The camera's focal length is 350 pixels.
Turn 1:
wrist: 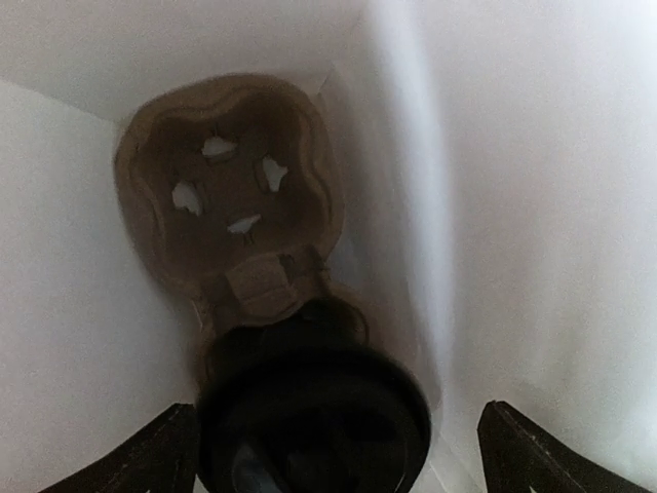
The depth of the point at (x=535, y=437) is 0.066 meters.
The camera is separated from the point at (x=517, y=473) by 0.070 meters.
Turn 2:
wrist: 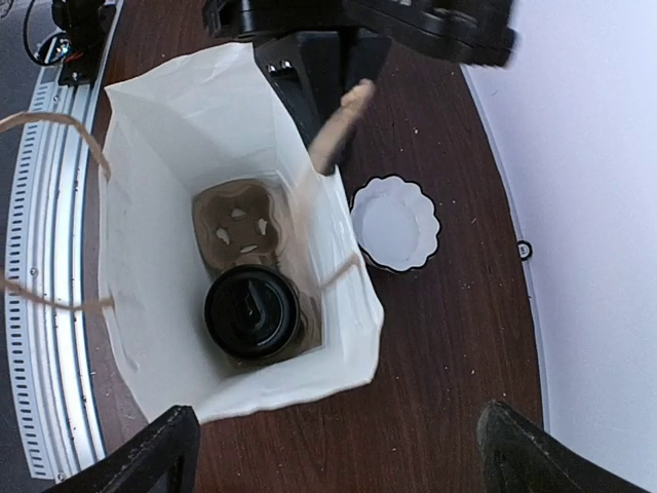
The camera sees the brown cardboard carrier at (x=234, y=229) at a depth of 0.383 meters.
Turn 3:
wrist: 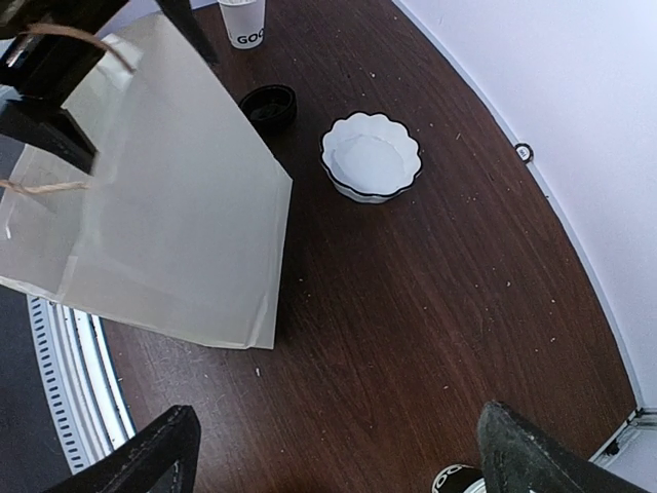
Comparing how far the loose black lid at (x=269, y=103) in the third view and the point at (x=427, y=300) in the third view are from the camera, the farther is the loose black lid at (x=269, y=103) in the third view.
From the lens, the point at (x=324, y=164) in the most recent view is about 0.441 meters away.
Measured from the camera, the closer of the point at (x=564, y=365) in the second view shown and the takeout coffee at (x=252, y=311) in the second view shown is the takeout coffee at (x=252, y=311) in the second view shown.
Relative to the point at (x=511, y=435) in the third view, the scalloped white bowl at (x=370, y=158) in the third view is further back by 0.415 meters.
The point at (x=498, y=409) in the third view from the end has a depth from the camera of 0.086 meters.
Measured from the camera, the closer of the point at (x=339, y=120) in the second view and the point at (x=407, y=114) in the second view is the point at (x=339, y=120) in the second view.
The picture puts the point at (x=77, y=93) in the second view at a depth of 0.409 meters.
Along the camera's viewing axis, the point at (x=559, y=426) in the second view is 0.509 meters out.
